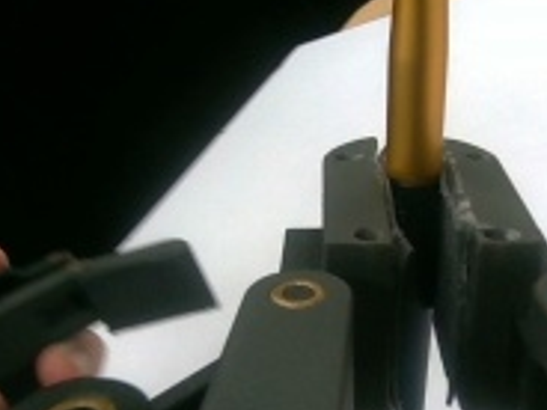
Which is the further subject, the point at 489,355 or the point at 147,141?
the point at 147,141

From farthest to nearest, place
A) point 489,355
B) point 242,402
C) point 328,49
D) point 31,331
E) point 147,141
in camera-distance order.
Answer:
point 147,141, point 328,49, point 31,331, point 489,355, point 242,402

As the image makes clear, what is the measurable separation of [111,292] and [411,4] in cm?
13.8

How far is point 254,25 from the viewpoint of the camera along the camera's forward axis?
53.79 inches

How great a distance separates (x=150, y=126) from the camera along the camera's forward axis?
1221 millimetres

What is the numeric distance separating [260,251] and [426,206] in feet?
0.955

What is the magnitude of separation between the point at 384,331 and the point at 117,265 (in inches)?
5.14

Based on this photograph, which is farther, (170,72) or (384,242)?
(170,72)

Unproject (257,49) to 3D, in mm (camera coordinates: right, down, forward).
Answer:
(-29, -325, 1368)

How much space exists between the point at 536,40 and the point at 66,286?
0.285 metres

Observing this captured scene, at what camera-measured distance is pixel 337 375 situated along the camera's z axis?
62mm

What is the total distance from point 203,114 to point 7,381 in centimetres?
111.7

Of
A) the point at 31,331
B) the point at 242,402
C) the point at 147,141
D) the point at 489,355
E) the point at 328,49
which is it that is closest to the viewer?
the point at 242,402

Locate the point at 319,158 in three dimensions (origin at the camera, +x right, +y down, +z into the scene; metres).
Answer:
(0.032, -0.030, 0.428)

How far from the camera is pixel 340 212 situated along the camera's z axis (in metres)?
0.091

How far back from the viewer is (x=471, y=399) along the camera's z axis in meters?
0.085

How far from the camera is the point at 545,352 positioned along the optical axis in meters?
0.069

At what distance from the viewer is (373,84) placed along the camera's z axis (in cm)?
45.8

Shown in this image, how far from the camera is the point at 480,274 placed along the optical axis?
0.258 ft

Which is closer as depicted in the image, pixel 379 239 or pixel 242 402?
pixel 242 402

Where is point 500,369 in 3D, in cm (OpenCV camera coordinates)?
(3.0, 2.2, 8.2)

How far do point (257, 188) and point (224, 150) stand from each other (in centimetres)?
10.6

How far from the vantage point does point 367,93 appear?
45.2 cm
